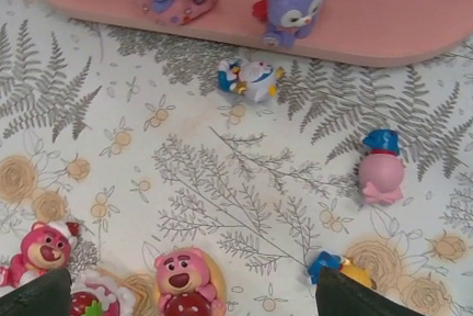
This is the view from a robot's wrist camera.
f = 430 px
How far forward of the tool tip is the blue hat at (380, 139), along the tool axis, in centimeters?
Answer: I'd say 15.3 cm.
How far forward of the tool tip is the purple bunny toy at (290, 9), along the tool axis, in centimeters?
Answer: I'd say 18.4 cm.
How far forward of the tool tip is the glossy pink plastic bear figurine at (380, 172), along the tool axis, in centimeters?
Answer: I'd say 13.1 cm.
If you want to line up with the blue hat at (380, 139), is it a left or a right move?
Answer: Hmm, right.
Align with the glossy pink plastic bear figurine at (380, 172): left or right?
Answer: Right, that's it.
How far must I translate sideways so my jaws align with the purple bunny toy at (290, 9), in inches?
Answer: 2.2 in to the right, roughly.
